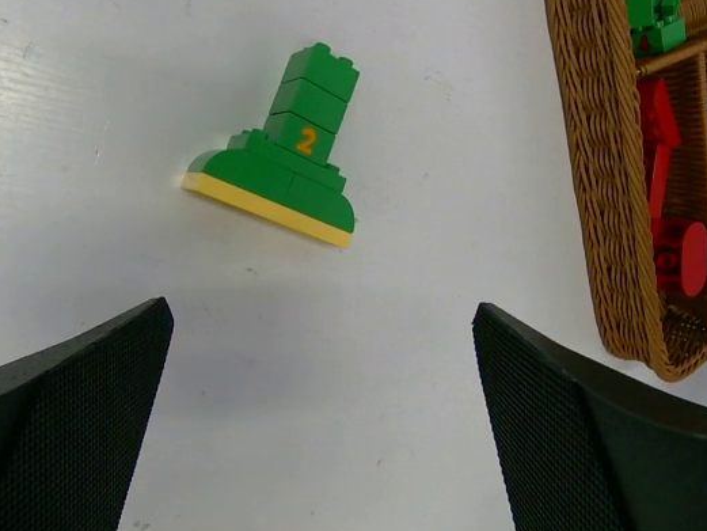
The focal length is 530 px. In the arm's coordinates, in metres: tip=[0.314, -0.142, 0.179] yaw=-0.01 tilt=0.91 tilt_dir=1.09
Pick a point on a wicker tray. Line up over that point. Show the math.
Wicker tray: pixel (595, 63)
Where the gripper would land: (181, 252)
Offset right in the picture ≈ 0.291 m
Offset up in the picture ≈ 0.130 m
Picture right, in the arm's axes = (cos(yaw), sin(yaw)) = (cos(-0.01), sin(-0.01)) = (1.000, -0.010)
Picture up, in the arm's axes = (-sin(yaw), cos(yaw)) = (0.010, 1.000)
Move = offset right · picture right + offset up · picture up = 0.291 · (1.000, -0.010) + 0.130 · (0.010, 1.000) = (0.292, 0.127) m
New position = tip + move = (0.314, -0.142) + (0.292, 0.127) = (0.606, -0.015) m
Length of the move = √(0.292² + 0.127²) = 0.318 m
Lined up to begin with (within 0.02 m)? 0.318 ≥ 0.02, so no
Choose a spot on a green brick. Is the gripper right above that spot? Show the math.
Green brick: pixel (314, 65)
Where the gripper would land: (181, 252)
Offset right in the picture ≈ 0.064 m
Offset up in the picture ≈ 0.101 m
Picture right, in the arm's axes = (cos(yaw), sin(yaw)) = (cos(-0.01), sin(-0.01)) = (1.000, -0.010)
Picture up, in the arm's axes = (-sin(yaw), cos(yaw)) = (0.010, 1.000)
Move = offset right · picture right + offset up · picture up = 0.064 · (1.000, -0.010) + 0.101 · (0.010, 1.000) = (0.065, 0.100) m
New position = tip + move = (0.314, -0.142) + (0.065, 0.100) = (0.379, -0.042) m
Length of the move = √(0.065² + 0.100²) = 0.119 m
Lined up (within 0.02 m)? 0.119 ≥ 0.02, so no
